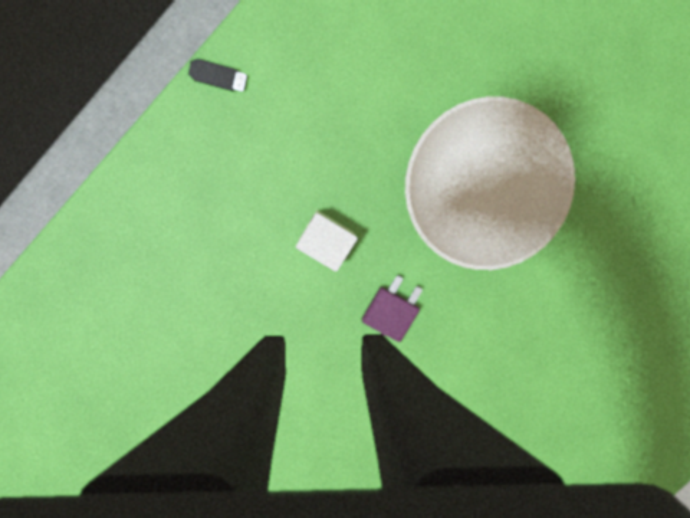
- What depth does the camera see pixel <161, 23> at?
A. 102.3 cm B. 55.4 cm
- A.
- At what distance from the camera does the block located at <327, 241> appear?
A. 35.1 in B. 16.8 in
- B.
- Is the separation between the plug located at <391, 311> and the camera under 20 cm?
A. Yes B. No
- B.
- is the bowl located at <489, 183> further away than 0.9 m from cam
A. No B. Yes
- A.
